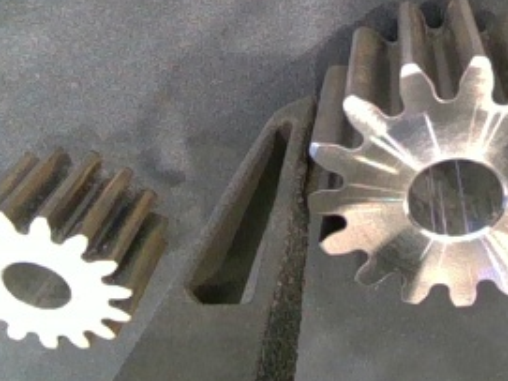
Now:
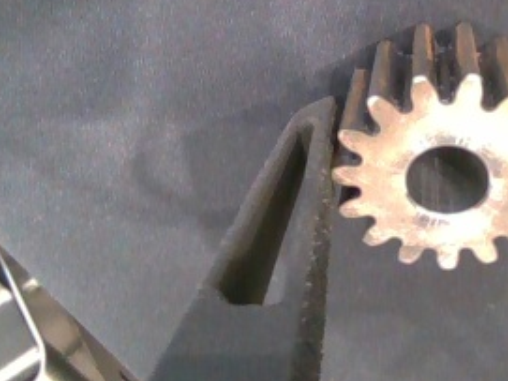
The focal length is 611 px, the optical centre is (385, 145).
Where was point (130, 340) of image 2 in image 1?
out of view
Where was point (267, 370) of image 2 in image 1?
on the gripper
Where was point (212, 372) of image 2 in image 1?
on the gripper
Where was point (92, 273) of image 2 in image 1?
out of view
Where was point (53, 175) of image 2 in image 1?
out of view
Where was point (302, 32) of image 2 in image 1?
out of view
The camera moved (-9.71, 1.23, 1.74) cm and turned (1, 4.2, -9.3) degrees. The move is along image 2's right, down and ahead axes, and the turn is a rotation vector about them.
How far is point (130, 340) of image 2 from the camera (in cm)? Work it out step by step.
Same point in image 1: out of view, so can't triangulate
Depth by eye ≈ 17.0 cm
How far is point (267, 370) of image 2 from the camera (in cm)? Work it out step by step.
Same point in image 1: it moves with the camera, so can't triangulate
Depth by eye ≈ 6.8 cm
